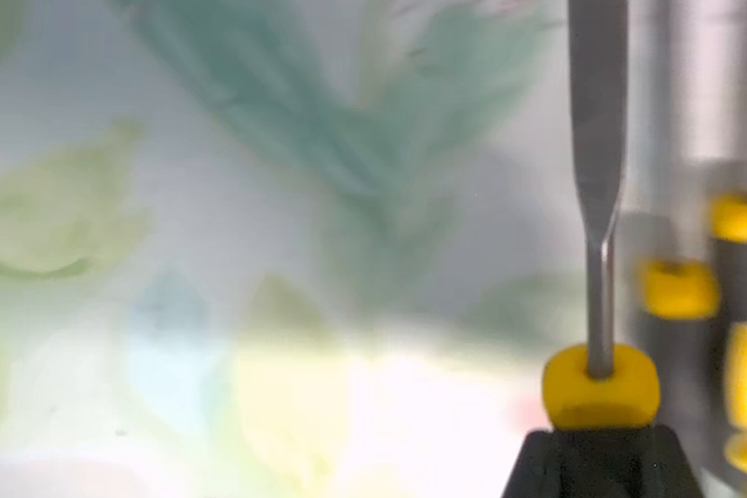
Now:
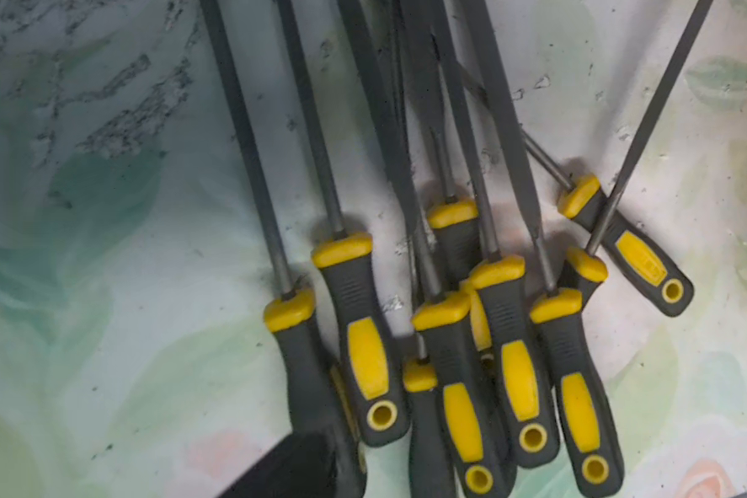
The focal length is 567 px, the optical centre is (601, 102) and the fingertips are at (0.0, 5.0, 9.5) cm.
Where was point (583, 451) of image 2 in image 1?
out of view
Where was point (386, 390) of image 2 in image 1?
out of view
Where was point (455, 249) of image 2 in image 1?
out of view
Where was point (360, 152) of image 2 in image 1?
out of view
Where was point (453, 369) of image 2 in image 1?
out of view
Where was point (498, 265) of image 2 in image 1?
out of view
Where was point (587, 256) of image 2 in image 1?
out of view
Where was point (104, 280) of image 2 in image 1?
[455, 180]
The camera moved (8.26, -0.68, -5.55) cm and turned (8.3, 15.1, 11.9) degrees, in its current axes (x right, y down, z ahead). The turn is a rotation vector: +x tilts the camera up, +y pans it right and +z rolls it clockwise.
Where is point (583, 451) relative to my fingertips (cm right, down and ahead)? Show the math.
Match in image 1: out of view, so can't triangulate
Depth ≈ 17.7 cm
Right of the camera ≈ -0.6 cm
Down from the camera ≈ 10.2 cm
Offset = (right, down, depth) − fingertips = (-0.6, 10.2, 17.7) − (0.0, 5.0, 9.5) = (-0.6, 5.2, 8.2) cm
Would closing now pinch that exact spot? no
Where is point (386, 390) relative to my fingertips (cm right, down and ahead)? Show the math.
Match in image 1: out of view, so can't triangulate
Depth ≈ 17.0 cm
Right of the camera ≈ -6.4 cm
Down from the camera ≈ 8.1 cm
Offset = (right, down, depth) − fingertips = (-6.4, 8.1, 17.0) − (0.0, 5.0, 9.5) = (-6.4, 3.1, 7.5) cm
Would closing now pinch that exact spot? no
